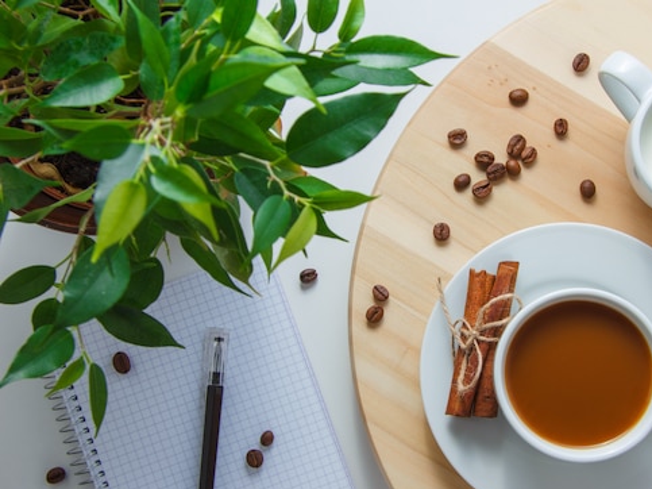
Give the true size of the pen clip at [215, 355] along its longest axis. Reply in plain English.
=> That's around 30 mm.
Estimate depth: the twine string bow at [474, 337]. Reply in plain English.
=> Maybe 668 mm.
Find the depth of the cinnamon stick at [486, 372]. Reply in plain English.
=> Depth: 677 mm.
